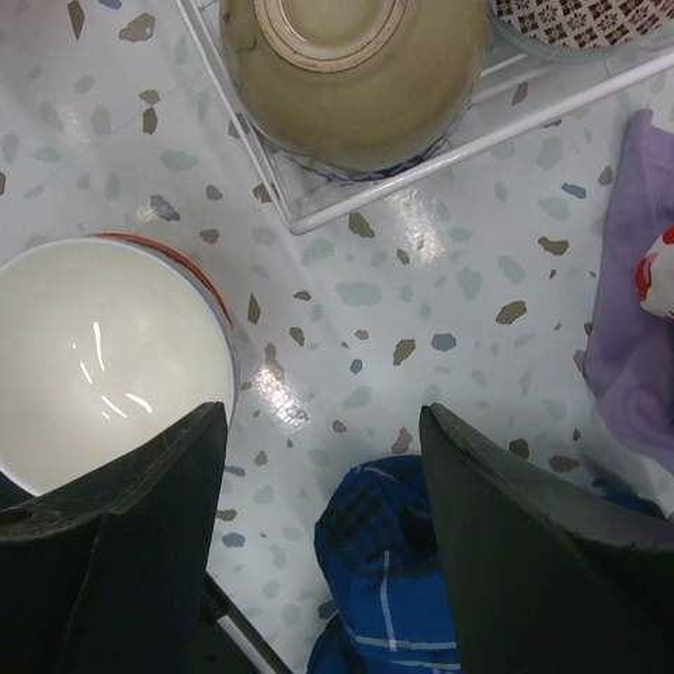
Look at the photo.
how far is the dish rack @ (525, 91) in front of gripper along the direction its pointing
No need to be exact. 0.23 metres
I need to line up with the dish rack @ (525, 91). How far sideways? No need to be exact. right by 0.11 metres
